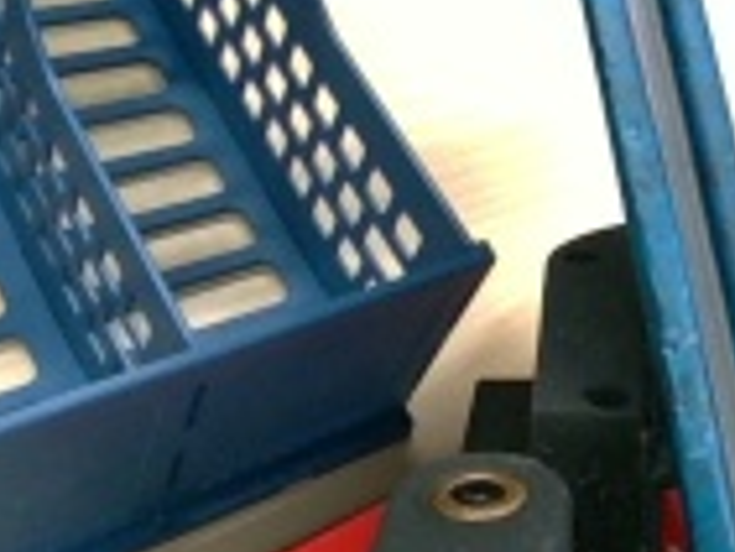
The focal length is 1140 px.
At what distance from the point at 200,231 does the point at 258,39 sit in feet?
0.250

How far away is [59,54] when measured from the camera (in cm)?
43.0

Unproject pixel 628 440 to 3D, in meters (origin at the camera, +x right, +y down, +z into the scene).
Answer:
(0.019, 0.012, 0.079)

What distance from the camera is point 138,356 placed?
0.320 metres

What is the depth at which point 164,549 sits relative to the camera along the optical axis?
344mm

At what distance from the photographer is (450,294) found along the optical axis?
31.5 centimetres

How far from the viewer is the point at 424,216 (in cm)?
33.0

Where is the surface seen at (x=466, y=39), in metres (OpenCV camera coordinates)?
(0.045, -0.104, 0.500)

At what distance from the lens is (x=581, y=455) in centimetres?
8.0

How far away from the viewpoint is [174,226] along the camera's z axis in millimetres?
405

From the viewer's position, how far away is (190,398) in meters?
0.287

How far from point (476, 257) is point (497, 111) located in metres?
0.186

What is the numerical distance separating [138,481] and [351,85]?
127 millimetres

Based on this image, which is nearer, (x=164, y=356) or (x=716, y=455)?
(x=716, y=455)

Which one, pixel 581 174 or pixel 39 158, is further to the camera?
pixel 581 174

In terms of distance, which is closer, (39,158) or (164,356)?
(164,356)

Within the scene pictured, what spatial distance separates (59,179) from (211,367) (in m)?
0.084

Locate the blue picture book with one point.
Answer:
(701, 325)
